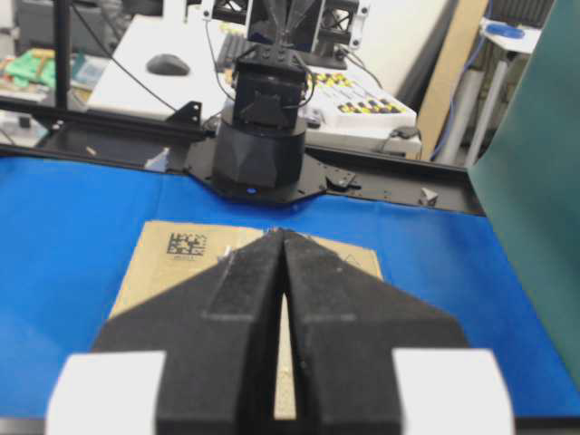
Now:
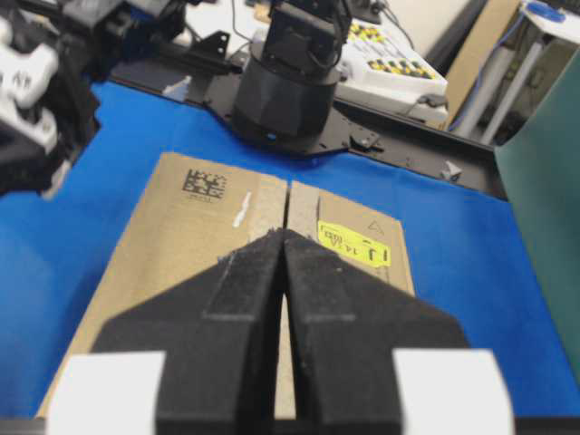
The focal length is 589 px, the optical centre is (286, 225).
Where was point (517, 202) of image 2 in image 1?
[494, 216]
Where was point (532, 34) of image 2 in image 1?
[497, 54]
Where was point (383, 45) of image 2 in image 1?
[351, 88]
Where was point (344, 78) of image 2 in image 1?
[318, 125]
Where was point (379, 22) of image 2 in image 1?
[344, 67]
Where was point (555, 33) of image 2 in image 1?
[517, 49]
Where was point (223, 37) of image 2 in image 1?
[195, 106]
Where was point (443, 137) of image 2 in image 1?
[417, 165]
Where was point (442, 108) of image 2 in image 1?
[415, 138]
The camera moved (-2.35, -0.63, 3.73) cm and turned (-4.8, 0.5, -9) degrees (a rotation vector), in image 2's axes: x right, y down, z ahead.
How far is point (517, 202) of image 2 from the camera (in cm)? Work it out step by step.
Match in image 1: (494, 216)
Lens distortion: small
Without the rotation = (494, 216) rotated by (4.8, -0.5, 9) degrees = (491, 199)
Parallax in x = 491 - 517 = -26 px
Pixels from centre = 491 - 286 = 205 px
Depth = (focal length · move right - pixels from centre · move ahead) / parallax = (589 · (-2.35) - 205 · 3.73) / (-26) = (-1384.15 - 764.65) / (-26) = -2148.8 / (-26) = 82.6 cm
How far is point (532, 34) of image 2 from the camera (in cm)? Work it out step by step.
Match in image 1: (497, 54)
Lens distortion: small
Without the rotation = (497, 54) rotated by (4.8, -0.5, 9) degrees = (525, 36)
Parallax in x = 525 - 532 = -7 px, too small to triangulate
Depth ≈ 280.3 cm
